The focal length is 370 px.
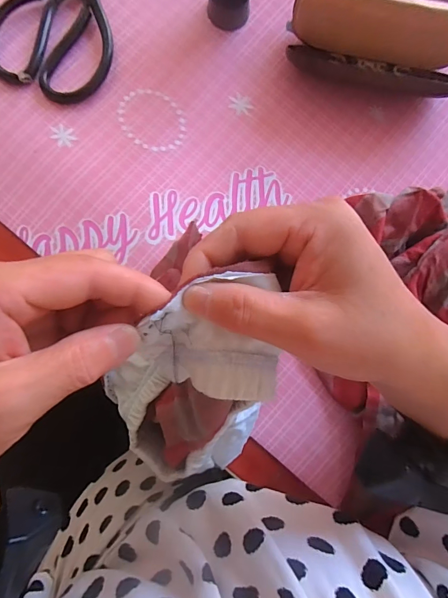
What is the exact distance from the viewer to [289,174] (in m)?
0.342

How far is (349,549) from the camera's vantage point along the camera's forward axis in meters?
0.232

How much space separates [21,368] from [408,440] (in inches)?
8.51

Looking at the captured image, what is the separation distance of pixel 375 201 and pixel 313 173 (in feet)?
0.236

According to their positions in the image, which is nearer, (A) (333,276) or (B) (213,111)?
(A) (333,276)

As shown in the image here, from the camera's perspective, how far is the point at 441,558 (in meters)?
0.262

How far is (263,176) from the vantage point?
33.9 cm

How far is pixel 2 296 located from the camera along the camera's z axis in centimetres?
13.3

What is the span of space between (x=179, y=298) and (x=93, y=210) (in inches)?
8.09

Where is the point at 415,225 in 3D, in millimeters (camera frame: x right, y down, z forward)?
(153, -59, 294)

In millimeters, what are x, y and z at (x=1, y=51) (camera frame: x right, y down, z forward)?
(-199, -221, 334)

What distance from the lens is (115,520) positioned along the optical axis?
344 millimetres

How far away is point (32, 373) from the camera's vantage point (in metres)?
0.137

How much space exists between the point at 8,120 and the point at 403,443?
1.331 ft

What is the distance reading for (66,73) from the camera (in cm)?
33.8

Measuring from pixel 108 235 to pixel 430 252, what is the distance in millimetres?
265

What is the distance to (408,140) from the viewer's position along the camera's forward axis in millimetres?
348

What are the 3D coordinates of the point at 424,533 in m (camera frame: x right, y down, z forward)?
(0.150, 0.175, 0.274)

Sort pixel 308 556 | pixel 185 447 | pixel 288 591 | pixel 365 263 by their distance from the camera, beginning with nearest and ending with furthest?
pixel 365 263, pixel 288 591, pixel 308 556, pixel 185 447

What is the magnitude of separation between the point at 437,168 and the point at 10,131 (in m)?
0.392

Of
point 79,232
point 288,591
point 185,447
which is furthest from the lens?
point 79,232

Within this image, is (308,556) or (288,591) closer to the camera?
(288,591)

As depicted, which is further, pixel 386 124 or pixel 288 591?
pixel 386 124
